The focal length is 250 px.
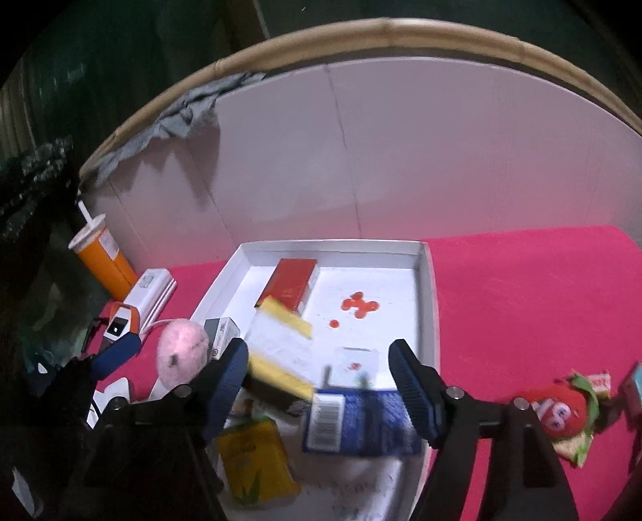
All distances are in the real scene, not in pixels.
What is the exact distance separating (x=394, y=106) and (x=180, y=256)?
41.3 cm

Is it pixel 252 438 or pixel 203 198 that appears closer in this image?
pixel 252 438

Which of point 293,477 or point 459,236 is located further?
point 459,236

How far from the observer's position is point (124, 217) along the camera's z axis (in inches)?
13.63

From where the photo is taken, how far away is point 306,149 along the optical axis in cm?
26.7

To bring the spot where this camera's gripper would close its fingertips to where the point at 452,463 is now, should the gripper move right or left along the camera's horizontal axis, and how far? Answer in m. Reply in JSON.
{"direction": "right", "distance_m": 0.034}

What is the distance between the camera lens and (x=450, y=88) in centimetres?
18.7

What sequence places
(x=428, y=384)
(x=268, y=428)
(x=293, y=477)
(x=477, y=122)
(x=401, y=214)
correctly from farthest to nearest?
(x=401, y=214)
(x=477, y=122)
(x=268, y=428)
(x=293, y=477)
(x=428, y=384)

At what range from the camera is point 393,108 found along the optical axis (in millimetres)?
219

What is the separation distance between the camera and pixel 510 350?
0.599 feet

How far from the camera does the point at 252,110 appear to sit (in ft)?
0.766

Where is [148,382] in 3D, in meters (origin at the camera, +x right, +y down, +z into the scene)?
(-0.221, 0.138, 0.246)

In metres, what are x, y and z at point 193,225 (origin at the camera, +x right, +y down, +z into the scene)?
(-0.199, -0.083, 0.355)

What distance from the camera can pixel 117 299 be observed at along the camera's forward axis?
13.88 inches

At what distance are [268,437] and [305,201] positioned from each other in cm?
27.4

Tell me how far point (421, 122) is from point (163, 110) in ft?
1.115

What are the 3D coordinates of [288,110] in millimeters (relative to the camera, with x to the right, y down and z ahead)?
(-33, -190, 234)

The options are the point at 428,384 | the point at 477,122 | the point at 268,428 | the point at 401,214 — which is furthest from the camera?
the point at 401,214

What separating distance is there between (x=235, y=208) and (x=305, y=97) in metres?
0.181

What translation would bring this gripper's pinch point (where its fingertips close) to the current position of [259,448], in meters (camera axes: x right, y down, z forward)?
(-0.046, 0.097, 0.025)

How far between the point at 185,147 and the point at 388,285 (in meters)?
0.319

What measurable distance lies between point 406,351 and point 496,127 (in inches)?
11.96

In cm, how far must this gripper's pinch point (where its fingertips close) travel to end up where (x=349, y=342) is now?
11.9

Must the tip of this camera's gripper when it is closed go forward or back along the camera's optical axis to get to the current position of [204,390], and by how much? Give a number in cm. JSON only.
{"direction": "back", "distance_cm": 5.3}

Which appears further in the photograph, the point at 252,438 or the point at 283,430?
the point at 283,430

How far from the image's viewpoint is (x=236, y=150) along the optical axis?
0.887 ft

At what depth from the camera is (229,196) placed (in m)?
0.317
